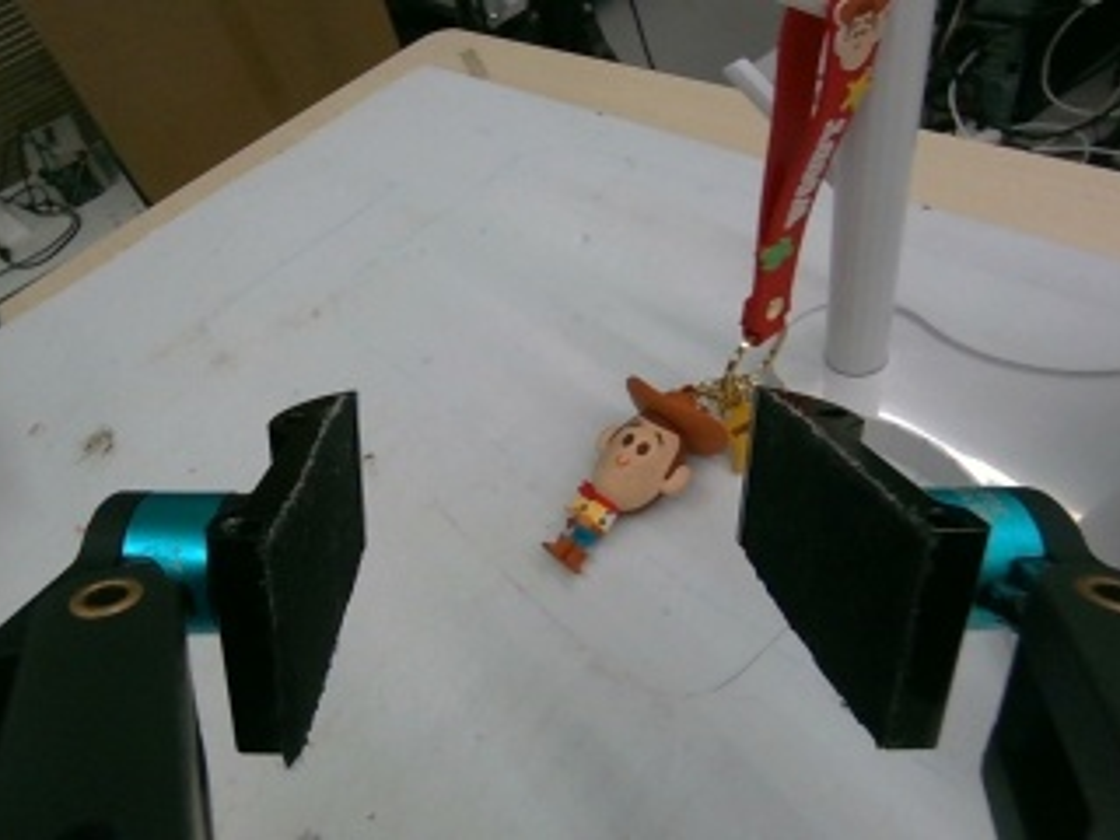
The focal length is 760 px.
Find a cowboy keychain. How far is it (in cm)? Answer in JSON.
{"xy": [691, 421], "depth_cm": 25.0}
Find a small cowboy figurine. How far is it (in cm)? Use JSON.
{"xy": [638, 474], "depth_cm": 25.2}
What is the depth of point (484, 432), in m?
0.308
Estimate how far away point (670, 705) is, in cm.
21.9
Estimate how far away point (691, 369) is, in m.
0.299
